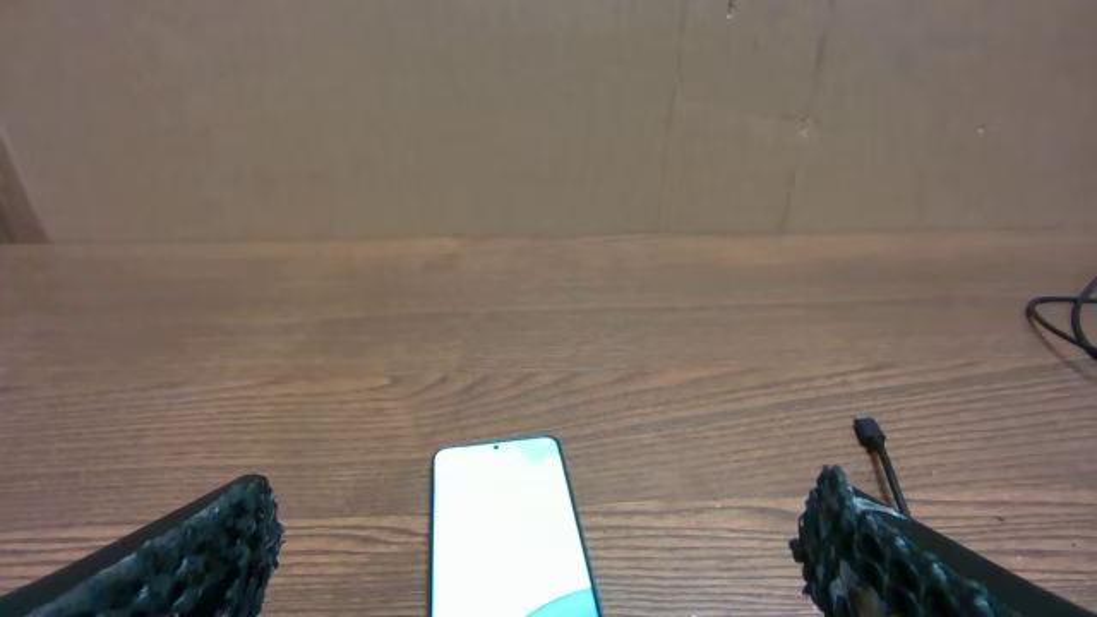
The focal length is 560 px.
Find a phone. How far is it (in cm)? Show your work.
Position in the image: (508, 549)
Edges: (432, 527), (580, 527)
Size in pixels = 580 - 432 = 148 px
Actual size ≈ 7.4 cm
Distance = focal length × actual size / size in pixels = 560 × 7.4 / 148 = 28.0 cm
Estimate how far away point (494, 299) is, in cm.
49.9
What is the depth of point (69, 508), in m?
0.298
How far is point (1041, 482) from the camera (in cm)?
31.9
